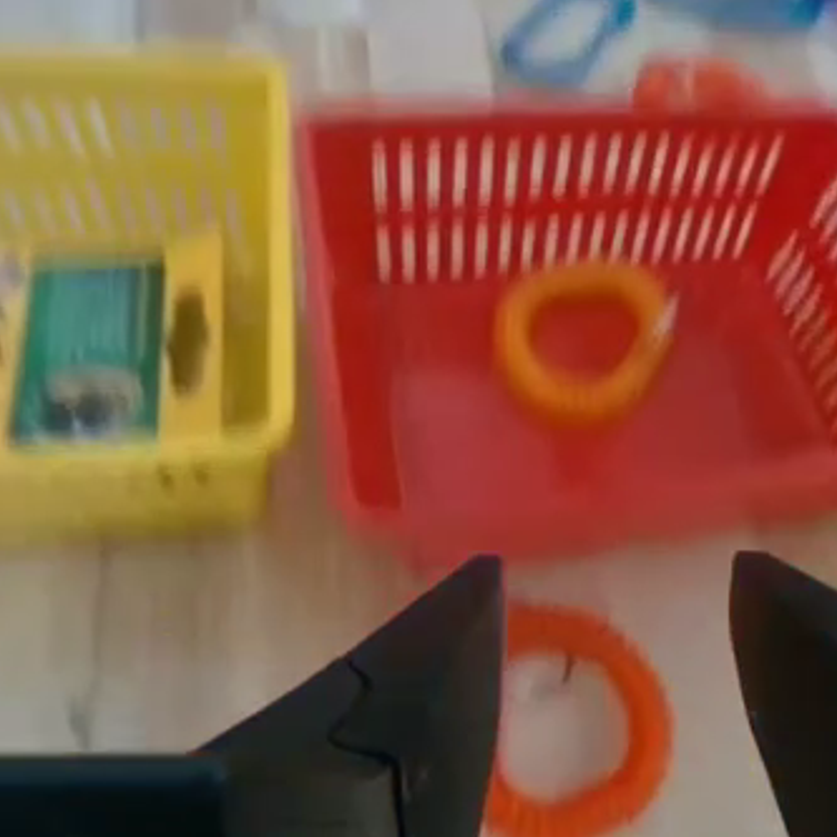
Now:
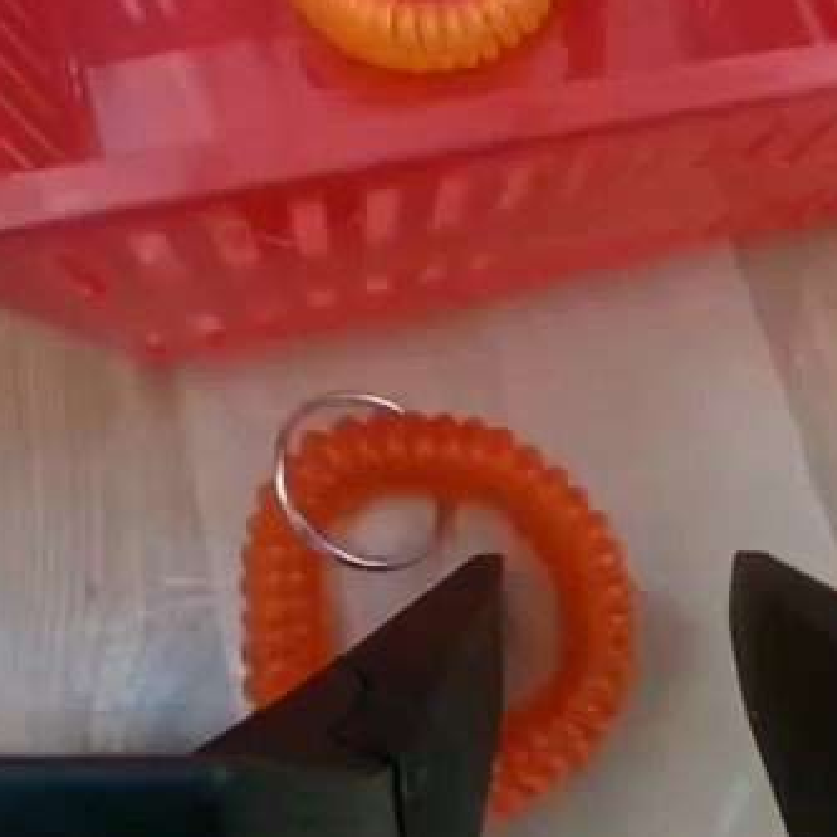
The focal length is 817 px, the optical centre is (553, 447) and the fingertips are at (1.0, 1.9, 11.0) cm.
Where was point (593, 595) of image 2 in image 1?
[651, 719]
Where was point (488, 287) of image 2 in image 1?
[606, 540]
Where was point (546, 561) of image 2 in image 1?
[625, 698]
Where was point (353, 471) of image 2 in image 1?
[523, 637]
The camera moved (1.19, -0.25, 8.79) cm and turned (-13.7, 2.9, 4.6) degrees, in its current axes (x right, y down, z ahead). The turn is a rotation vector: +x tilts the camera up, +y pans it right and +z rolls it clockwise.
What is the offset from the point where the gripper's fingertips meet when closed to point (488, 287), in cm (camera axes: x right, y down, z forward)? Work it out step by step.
Same point in image 1: (606, 540)
Lens distortion: small
With the camera's turn undone = (606, 540) rotated by (13.7, -2.9, -4.6) degrees = (564, 341)
Parallax in x = 564 − 488 = 76 px
Pixels from centre = 564 − 553 = 11 px
Depth = (focal length × move right − pixels from centre × move ahead) ÷ parallax = (817 × 1.19 − 11 × 8.79) ÷ 76 = (972.23 − 96.69) ÷ 76 = 875.54 ÷ 76 = 11.5 cm
Right of the camera = (x − centre x) × depth ÷ focal length = (488 − 553) × 11.5 ÷ 817 = -0.9 cm
Down from the camera = (y − centre y) × depth ÷ focal length = (287 − 447) × 11.5 ÷ 817 = -2.3 cm
Offset = (right, down, depth) − fingertips = (-0.9, -2.3, 11.5) − (1.0, 1.9, 11.0) = (-1.9, -4.2, 0.5) cm
Between the fingers? no
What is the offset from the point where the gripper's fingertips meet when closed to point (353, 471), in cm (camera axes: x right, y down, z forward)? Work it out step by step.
Same point in image 1: (523, 637)
Lens distortion: small
With the camera's turn undone = (523, 637) rotated by (13.7, -2.9, -4.6) degrees = (490, 442)
Parallax in x = 490 − 353 = 137 px
Pixels from centre = 490 − 553 = -63 px
Depth = (focal length × move right − pixels from centre × move ahead) ÷ parallax = (817 × 1.19 − (-63) × 8.79) ÷ 137 = (972.23 − (-553.77)) ÷ 137 = 1526 ÷ 137 = 11.1 cm
Right of the camera = (x − centre x) × depth ÷ focal length = (353 − 553) × 11.1 ÷ 817 = -2.7 cm
Down from the camera = (y − centre y) × depth ÷ focal length = (471 − 447) × 11.1 ÷ 817 = 0.3 cm
Offset = (right, down, depth) − fingertips = (-2.7, 0.3, 11.1) − (1.0, 1.9, 11.0) = (-3.7, -1.6, 0.1) cm
Between the fingers? maybe
